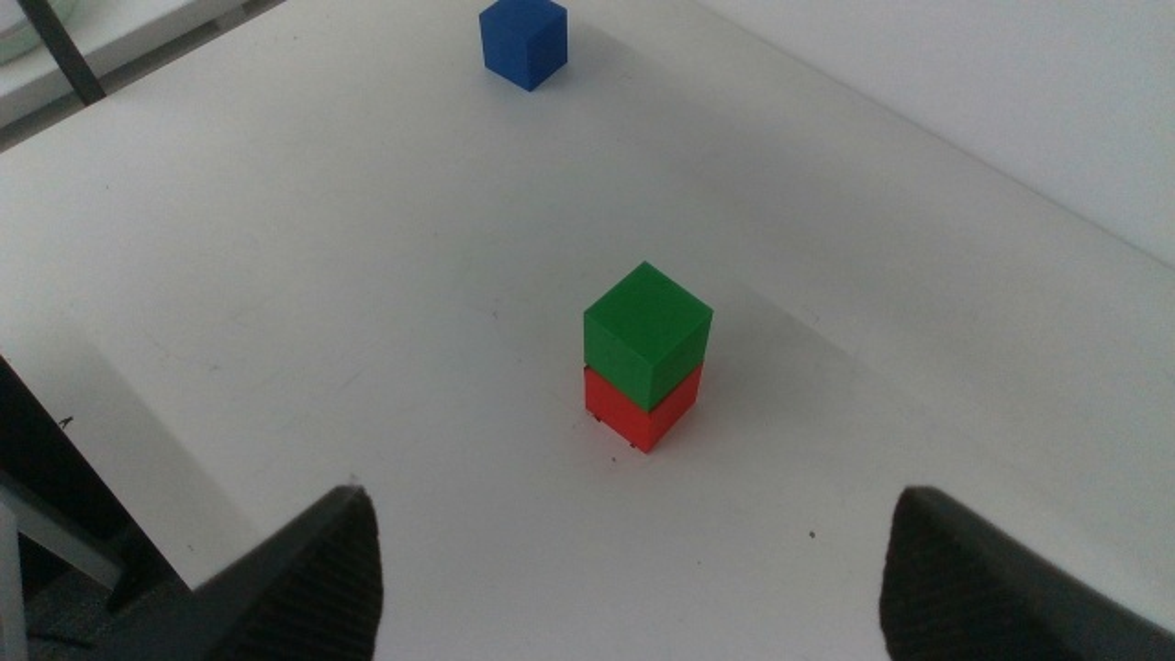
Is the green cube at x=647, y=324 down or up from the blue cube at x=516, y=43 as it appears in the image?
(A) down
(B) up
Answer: A
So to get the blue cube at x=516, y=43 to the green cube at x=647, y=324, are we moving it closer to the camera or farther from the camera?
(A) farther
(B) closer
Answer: B
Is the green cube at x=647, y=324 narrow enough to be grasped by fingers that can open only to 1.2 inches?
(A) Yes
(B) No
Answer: B
